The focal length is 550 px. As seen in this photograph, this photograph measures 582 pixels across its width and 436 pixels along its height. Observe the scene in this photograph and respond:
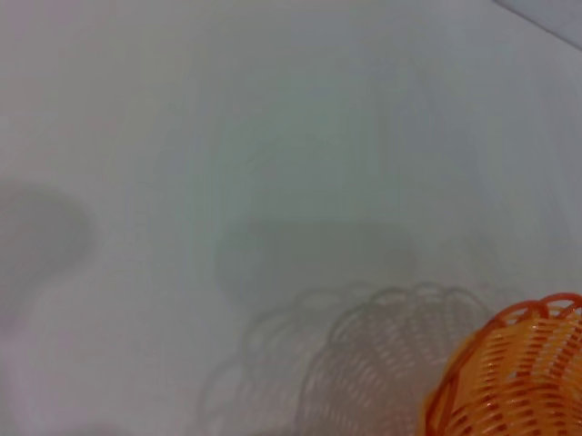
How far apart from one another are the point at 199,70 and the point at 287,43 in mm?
68

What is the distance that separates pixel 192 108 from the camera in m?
0.255

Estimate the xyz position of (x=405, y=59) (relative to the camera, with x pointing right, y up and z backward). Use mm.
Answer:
(82, 110, -378)

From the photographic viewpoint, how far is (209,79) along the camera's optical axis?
267mm

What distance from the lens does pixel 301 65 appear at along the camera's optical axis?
31.3 cm

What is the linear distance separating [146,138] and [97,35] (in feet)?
0.164

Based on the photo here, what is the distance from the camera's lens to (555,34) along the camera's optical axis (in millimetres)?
547

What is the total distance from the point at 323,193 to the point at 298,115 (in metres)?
0.045

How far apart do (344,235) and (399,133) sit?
0.306 feet

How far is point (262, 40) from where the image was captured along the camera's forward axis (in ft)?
0.979

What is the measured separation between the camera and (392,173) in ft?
1.099

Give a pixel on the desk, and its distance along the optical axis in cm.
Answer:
[228,136], 26.4 cm

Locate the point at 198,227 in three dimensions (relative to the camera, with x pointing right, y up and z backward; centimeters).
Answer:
(-3.7, -0.3, -23.9)

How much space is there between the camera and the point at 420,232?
0.334 meters

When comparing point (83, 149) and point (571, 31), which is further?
point (571, 31)

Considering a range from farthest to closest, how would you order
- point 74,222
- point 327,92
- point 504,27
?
point 504,27 > point 327,92 > point 74,222

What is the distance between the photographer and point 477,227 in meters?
0.371

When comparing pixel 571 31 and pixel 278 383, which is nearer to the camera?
pixel 278 383

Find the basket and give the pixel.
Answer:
(515,378)
